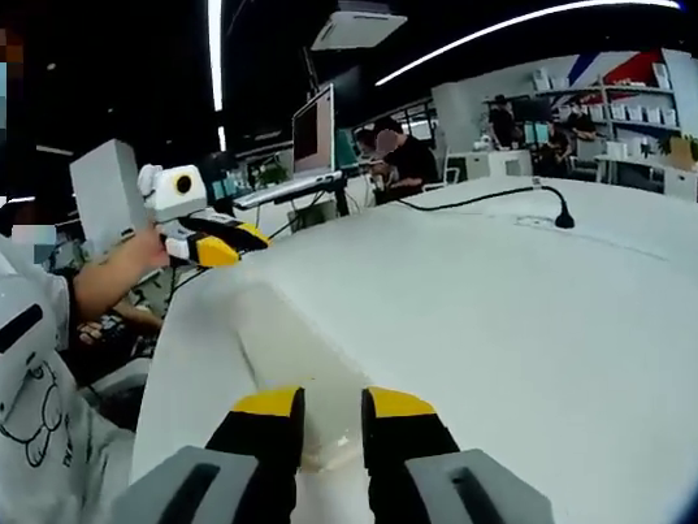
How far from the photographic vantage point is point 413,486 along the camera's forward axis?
0.152 feet

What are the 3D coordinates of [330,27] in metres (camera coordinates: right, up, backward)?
(-0.156, 2.602, -2.225)

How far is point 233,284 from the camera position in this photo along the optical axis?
0.423 meters

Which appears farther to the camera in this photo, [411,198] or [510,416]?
[411,198]

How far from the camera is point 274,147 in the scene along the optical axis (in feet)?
16.493

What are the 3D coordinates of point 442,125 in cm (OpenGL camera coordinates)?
(190.0, 272.2, -479.8)

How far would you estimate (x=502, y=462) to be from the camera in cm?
9.3

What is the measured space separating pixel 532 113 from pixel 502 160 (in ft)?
3.200

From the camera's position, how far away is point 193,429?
0.146 meters

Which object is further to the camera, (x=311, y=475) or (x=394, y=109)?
(x=394, y=109)

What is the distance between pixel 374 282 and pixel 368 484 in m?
0.237

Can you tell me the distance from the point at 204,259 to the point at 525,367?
28.8cm

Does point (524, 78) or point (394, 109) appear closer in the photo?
point (524, 78)

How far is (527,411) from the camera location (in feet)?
0.380

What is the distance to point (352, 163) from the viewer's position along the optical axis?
5.918ft

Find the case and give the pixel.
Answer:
[271,351]

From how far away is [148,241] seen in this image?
294 millimetres

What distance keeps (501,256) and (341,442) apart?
0.941ft
